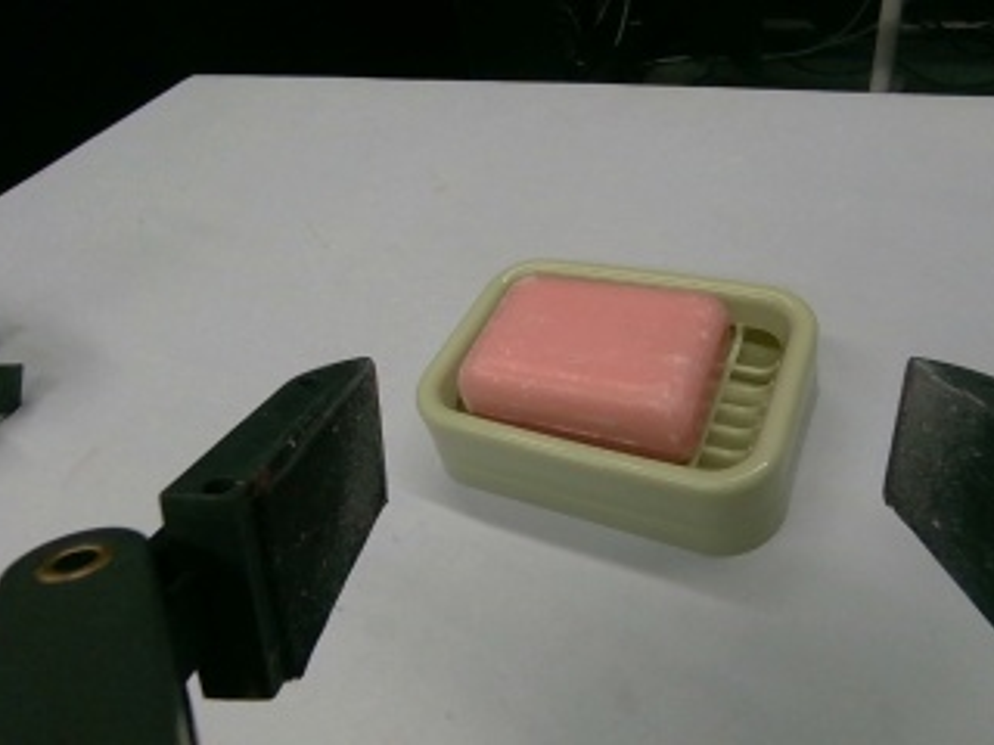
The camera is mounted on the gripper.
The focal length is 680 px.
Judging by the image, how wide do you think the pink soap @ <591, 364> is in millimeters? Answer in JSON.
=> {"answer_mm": 76}
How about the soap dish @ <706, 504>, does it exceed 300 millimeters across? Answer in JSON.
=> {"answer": false}
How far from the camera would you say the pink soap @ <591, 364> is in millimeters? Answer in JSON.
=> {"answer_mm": 203}
